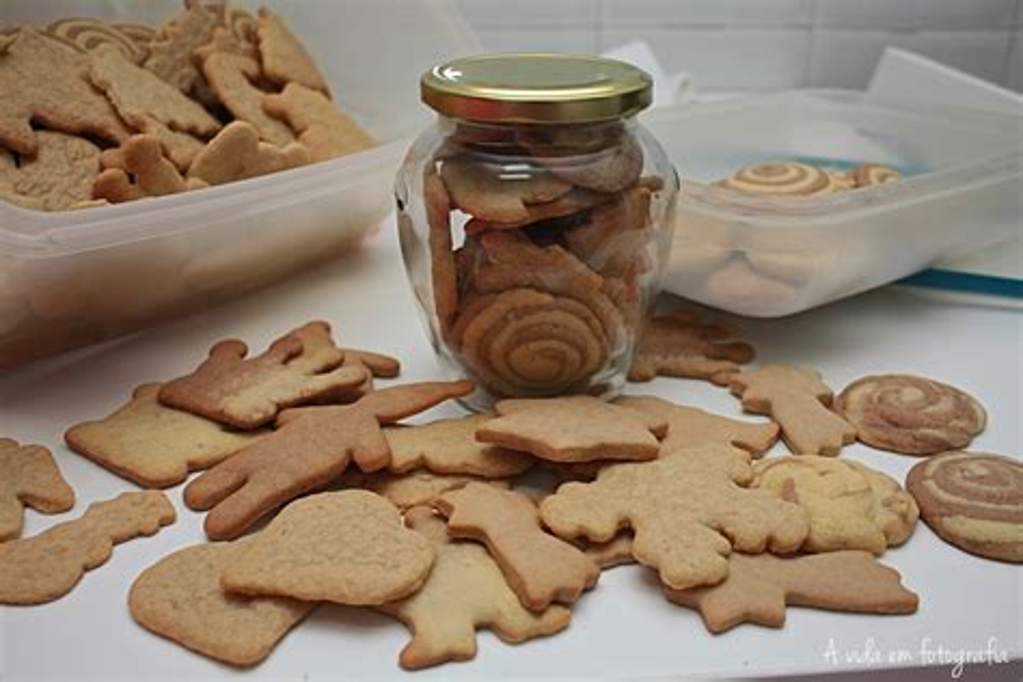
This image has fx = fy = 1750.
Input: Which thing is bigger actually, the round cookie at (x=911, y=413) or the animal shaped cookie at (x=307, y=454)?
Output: animal shaped cookie
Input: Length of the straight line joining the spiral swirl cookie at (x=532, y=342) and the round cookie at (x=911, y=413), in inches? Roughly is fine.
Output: 6
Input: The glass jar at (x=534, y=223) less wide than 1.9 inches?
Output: No.
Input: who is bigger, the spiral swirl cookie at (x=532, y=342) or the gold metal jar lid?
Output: gold metal jar lid
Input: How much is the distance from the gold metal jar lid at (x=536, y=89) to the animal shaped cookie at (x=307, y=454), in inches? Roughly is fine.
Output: 6
